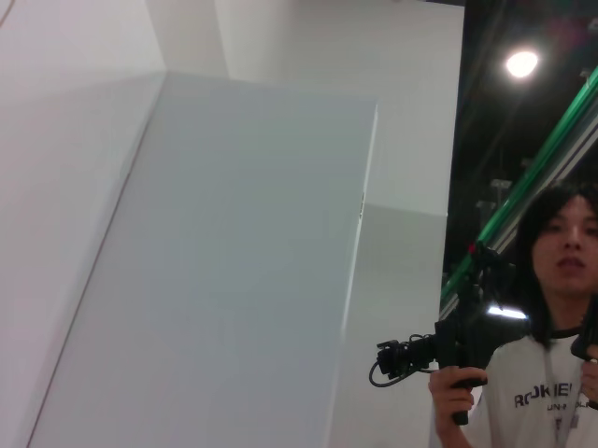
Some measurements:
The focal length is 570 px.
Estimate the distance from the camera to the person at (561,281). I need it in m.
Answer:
1.08
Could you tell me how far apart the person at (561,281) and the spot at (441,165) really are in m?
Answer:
0.99
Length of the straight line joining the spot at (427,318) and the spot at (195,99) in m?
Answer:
1.12
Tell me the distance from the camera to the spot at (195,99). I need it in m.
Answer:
0.96
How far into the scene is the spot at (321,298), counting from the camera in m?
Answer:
0.80
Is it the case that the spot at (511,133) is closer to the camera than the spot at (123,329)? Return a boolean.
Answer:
false
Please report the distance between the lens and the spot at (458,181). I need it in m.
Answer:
4.73
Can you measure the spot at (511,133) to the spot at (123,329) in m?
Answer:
3.72
